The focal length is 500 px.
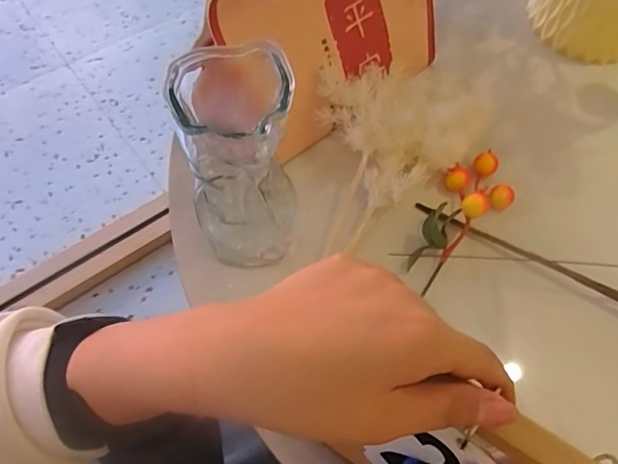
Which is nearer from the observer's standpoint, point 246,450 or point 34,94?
point 246,450

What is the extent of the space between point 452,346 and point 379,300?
0.107 ft

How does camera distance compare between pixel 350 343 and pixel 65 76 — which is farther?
pixel 65 76

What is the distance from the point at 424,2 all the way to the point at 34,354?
0.39 meters

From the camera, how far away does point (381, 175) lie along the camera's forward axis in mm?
388

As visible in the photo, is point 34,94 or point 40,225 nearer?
point 40,225

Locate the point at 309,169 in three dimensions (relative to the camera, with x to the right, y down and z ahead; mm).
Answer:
(1, -51, 418)

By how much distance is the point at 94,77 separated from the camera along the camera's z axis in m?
1.40

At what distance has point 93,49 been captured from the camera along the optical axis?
4.838 ft

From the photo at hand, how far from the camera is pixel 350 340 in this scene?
0.19m

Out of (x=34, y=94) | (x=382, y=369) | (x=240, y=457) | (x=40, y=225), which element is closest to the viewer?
(x=382, y=369)

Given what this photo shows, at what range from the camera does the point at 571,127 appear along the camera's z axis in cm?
44.9

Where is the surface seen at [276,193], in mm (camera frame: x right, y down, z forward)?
(-23, -27, 355)

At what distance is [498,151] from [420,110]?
0.09 metres

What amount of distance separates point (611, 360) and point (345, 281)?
25.1cm

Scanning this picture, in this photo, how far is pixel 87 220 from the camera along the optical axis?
1.20 m

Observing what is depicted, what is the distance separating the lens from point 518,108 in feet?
1.46

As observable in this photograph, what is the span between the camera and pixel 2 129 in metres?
1.32

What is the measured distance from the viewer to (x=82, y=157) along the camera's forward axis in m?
1.28

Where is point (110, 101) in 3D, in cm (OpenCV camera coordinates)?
(-53.9, -35.3, 137.1)

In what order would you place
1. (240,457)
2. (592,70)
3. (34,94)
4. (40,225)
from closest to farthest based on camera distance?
1. (240,457)
2. (592,70)
3. (40,225)
4. (34,94)

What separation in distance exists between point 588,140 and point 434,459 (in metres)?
0.33

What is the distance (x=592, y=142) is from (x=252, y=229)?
31.0 cm
